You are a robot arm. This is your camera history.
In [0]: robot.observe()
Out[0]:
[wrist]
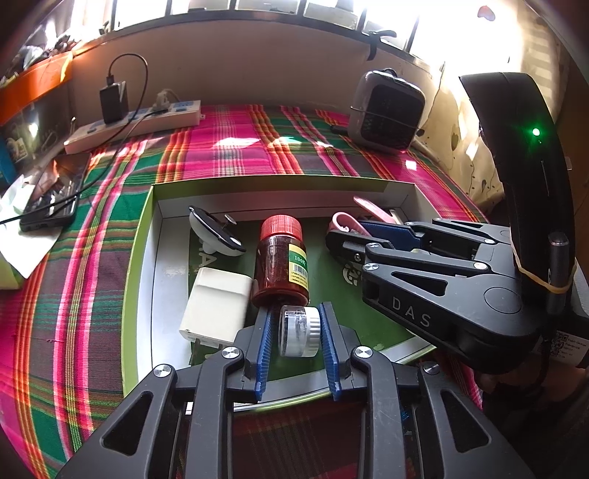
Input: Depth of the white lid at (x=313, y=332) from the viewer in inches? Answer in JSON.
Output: {"estimate_in": 4.1}
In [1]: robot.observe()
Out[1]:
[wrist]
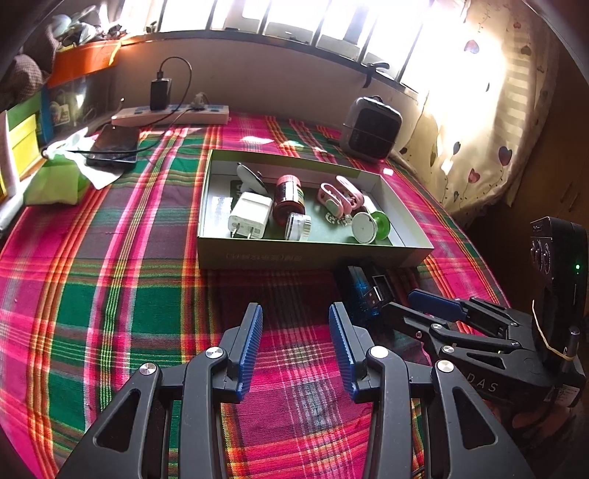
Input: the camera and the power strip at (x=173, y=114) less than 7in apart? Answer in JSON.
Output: {"estimate": false}
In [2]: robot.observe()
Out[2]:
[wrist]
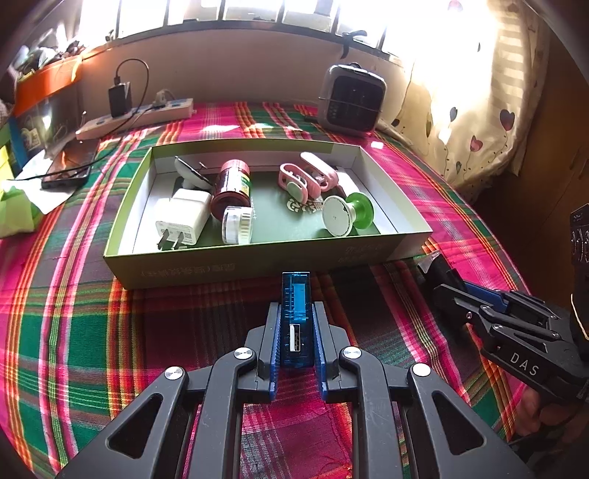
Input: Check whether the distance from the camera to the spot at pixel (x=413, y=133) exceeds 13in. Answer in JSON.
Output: {"estimate": true}
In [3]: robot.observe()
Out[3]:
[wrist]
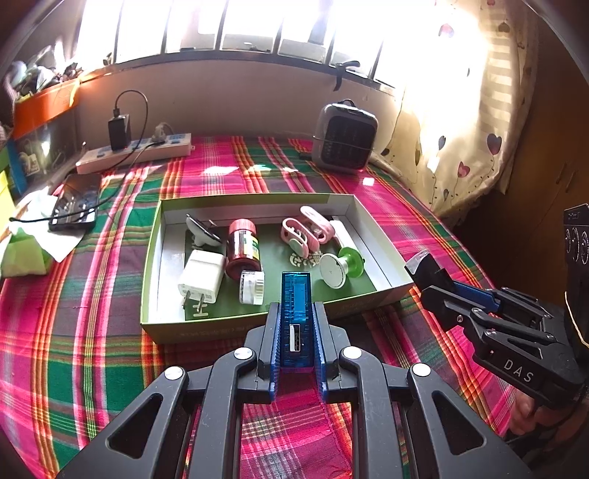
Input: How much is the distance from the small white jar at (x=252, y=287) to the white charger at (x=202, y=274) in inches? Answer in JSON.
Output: {"estimate_in": 1.7}
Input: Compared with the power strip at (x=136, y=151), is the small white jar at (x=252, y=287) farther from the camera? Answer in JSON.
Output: {"estimate": false}
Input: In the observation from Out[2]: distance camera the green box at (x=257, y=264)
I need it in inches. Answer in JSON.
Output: {"estimate_in": 5.3}
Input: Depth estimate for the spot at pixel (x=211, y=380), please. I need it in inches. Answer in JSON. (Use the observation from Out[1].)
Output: {"estimate_in": 2.5}
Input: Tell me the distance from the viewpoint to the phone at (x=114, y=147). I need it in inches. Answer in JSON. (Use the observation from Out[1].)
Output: {"estimate_in": 8.6}
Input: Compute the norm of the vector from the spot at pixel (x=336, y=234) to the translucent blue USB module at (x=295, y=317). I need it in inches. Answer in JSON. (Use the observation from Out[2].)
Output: {"estimate_in": 3.6}
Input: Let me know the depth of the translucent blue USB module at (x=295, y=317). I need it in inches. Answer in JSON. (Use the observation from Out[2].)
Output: {"estimate_in": 4.4}
